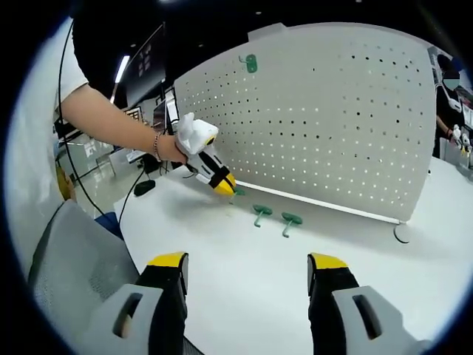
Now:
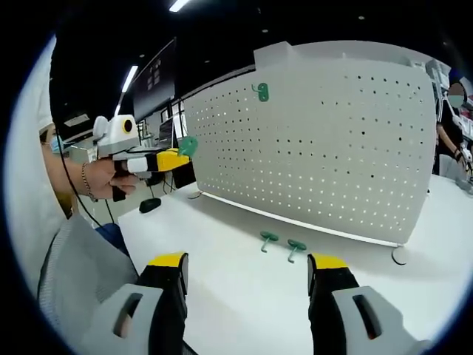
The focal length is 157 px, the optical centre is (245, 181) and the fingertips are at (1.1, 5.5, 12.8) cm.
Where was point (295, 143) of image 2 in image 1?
[288, 124]
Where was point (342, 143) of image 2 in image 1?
[336, 123]
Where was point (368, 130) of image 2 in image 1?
[363, 111]
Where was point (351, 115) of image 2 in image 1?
[345, 93]
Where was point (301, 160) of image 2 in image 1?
[294, 141]
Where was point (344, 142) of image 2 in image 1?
[338, 122]
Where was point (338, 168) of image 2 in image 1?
[332, 148]
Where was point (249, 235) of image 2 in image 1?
[242, 209]
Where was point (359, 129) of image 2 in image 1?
[354, 110]
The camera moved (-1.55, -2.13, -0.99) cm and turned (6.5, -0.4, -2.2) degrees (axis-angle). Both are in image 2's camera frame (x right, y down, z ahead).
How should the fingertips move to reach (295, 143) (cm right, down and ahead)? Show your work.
Match in image 1: (288, 124)
Lens distortion: small
Corrected for the turn = (288, 124) rotated by (-6.5, 0.4, 2.2) degrees = (289, 145)
Disparity in x = 289 − 295 = -6 px, too small to triangulate
Estimated depth ≈ 30.7 cm
Right of the camera ≈ 10.6 cm
Down from the camera ≈ -7.9 cm
Offset = (right, down, depth) − fingertips = (10.6, -7.9, 30.7) − (1.1, 5.5, 12.8) = (9.5, -13.4, 17.9) cm
Between the fingers? no
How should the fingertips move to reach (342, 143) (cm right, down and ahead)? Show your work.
Match in image 1: (336, 123)
Lens distortion: too large to triangulate
Estimated depth ≈ 24.4 cm
Right of the camera ≈ 18.1 cm
Down from the camera ≈ -7.2 cm
Offset = (right, down, depth) − fingertips = (18.1, -7.2, 24.4) − (1.1, 5.5, 12.8) = (17.0, -12.7, 11.6) cm
Between the fingers? no
